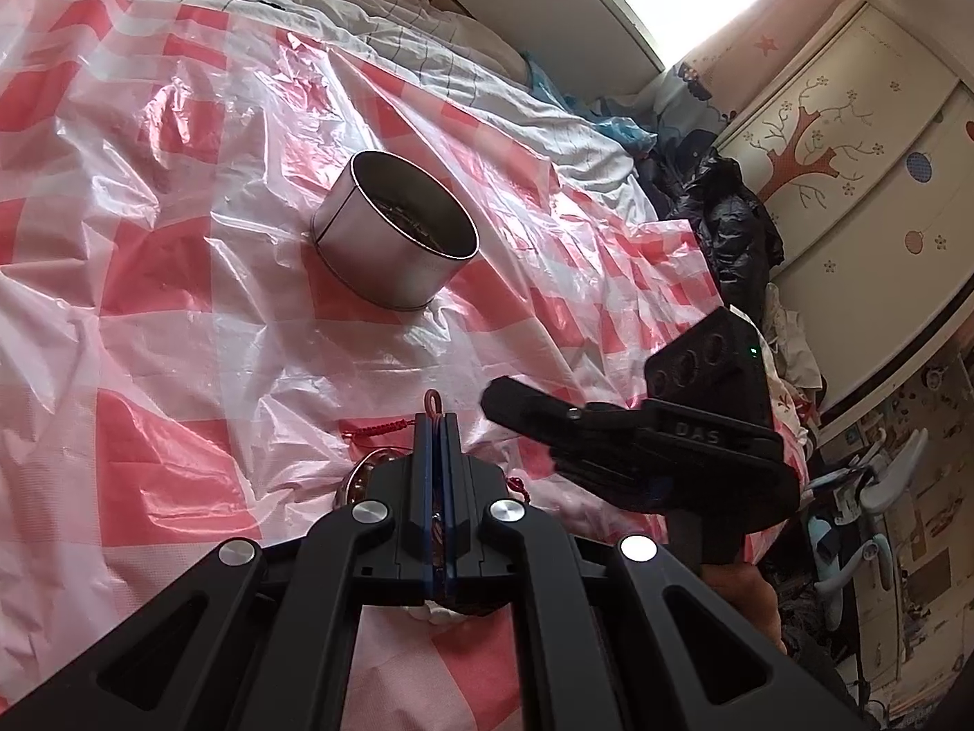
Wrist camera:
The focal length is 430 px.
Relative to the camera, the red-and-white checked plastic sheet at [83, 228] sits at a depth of 15 centimetres.
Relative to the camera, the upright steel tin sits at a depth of 22 centimetres.
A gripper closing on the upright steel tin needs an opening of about 9 centimetres.
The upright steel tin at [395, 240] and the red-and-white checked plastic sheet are 16 centimetres apart.
